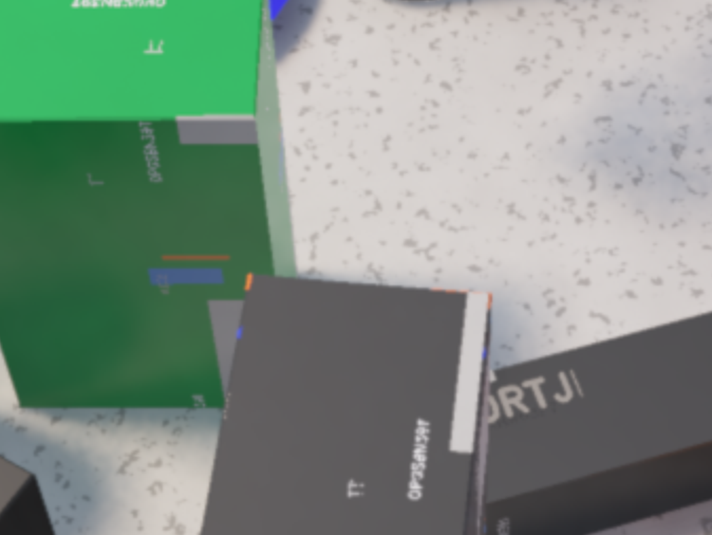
What's the depth of the box at [115, 174] in this frame? Roughly is fine.
approx. 616 millimetres
What's nearer the camera in this picture, the point at [356, 347] or the point at [43, 307]?
the point at [356, 347]
Report the point-to-point distance between the box at [115, 174] and the point at [225, 371]. Roughly is fine.
approx. 112 millimetres
Estimate how far from the lens the point at [66, 421] is. Roughly is fine.
approx. 723 millimetres
